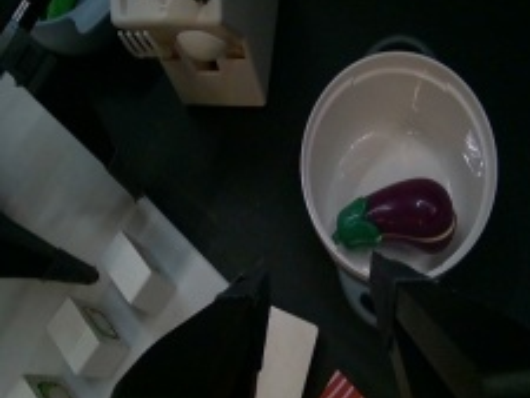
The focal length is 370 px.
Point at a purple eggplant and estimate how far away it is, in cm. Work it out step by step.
Position in the image: (420, 213)
Edges: (341, 212), (454, 216)
Size in the image = √((454 − 341)² + (216 − 212)²) = 113 px
Real size ≈ 7.0 cm
Distance = focal length × real size ÷ size in the image = 370 × 7.0 ÷ 113 = 22.9 cm
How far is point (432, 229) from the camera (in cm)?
22.6
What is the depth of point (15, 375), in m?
0.27
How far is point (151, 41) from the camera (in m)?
0.22
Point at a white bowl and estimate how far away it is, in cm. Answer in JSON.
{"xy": [392, 116], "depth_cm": 26.2}
